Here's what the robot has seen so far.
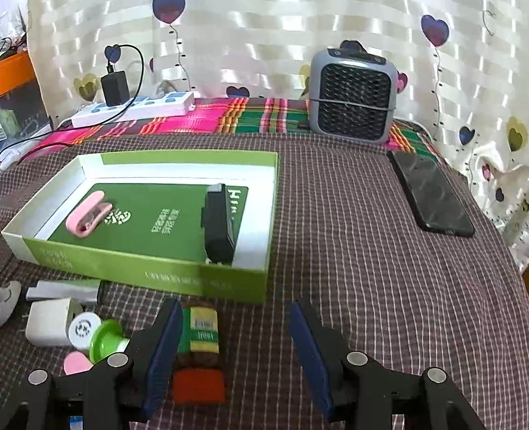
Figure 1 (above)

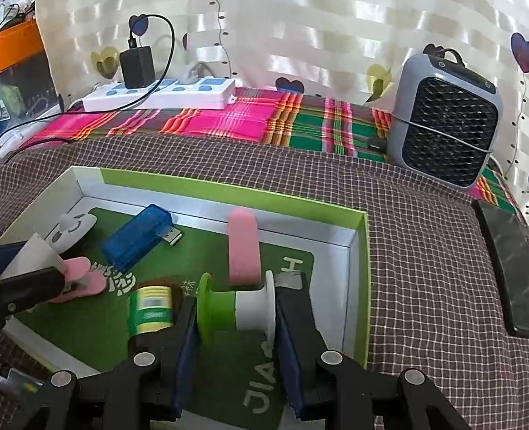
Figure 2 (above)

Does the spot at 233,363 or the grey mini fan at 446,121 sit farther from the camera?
grey mini fan at 446,121
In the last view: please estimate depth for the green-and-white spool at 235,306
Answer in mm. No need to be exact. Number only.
102
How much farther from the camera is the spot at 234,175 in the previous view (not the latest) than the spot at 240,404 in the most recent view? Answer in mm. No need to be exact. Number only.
170
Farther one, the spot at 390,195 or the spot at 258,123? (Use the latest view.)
spot at 258,123
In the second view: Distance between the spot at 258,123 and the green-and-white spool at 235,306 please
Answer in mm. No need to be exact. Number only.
271
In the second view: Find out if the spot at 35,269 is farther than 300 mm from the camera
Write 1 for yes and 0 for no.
0
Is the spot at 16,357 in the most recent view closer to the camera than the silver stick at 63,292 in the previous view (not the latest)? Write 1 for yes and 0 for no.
1
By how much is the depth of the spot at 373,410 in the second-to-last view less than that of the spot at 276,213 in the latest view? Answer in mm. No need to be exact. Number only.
131
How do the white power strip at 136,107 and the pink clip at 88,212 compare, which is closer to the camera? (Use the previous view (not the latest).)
pink clip
